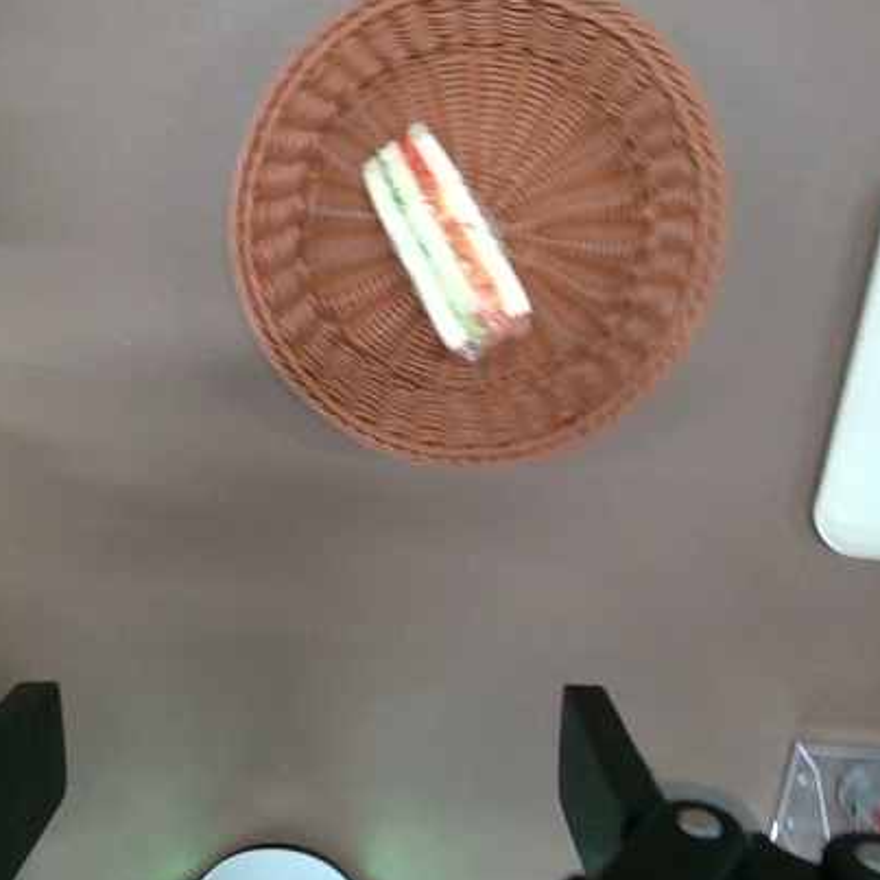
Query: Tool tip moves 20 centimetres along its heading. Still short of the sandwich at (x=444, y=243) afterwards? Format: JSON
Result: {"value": true}
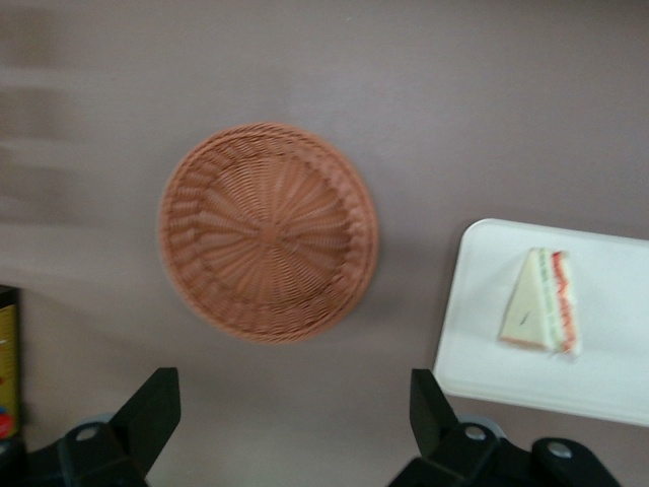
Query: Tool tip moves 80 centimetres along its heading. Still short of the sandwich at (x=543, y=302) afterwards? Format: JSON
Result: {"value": false}
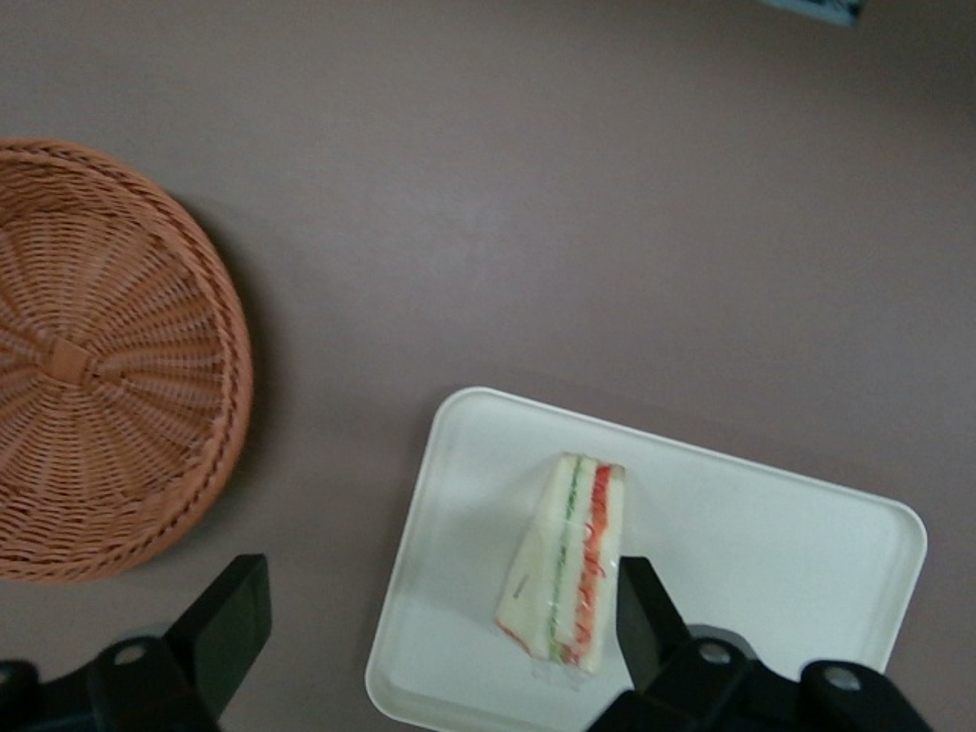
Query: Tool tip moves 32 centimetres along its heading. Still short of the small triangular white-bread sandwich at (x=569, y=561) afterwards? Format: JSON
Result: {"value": false}
